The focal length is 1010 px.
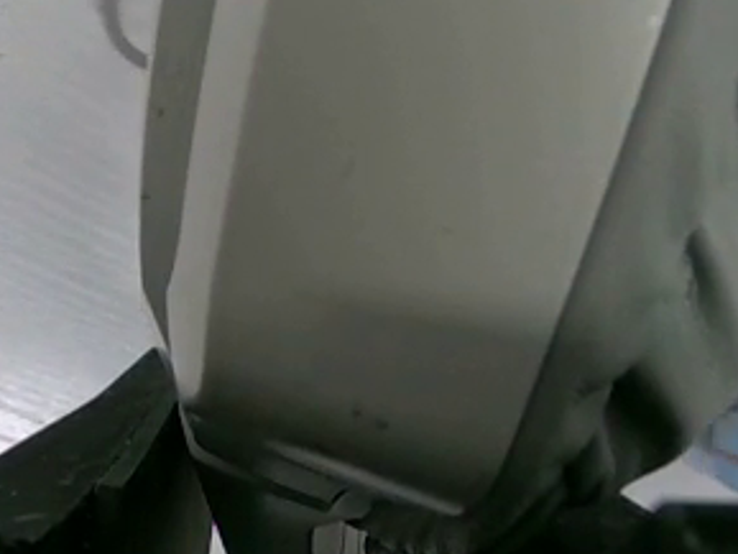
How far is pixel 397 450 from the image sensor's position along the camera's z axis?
82 millimetres

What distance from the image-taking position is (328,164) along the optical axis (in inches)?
2.96

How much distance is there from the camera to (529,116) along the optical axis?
72mm

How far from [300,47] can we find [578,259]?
2.6cm

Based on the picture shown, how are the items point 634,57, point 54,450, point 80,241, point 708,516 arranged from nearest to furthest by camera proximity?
point 708,516, point 634,57, point 54,450, point 80,241

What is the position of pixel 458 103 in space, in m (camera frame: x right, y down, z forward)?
(0.006, -0.013, 0.072)

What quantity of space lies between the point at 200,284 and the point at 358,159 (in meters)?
0.02

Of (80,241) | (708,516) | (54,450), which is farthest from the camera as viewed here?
(80,241)

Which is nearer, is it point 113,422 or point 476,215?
point 476,215

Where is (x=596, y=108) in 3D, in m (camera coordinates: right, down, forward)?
(0.016, -0.012, 0.071)

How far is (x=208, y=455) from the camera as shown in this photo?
94 mm

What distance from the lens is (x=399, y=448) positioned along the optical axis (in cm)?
8.2

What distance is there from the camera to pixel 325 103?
74 mm

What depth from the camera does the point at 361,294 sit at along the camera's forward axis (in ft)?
0.26

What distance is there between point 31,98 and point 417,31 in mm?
215

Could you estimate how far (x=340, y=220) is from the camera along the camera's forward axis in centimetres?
7.6

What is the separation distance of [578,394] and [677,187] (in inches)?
0.70

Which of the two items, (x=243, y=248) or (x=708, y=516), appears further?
(x=243, y=248)

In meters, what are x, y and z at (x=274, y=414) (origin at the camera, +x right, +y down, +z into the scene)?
(-0.008, 0.011, 0.084)

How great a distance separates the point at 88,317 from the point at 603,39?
247 millimetres

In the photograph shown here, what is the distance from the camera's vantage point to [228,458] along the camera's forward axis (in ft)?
0.30

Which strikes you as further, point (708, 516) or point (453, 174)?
point (453, 174)
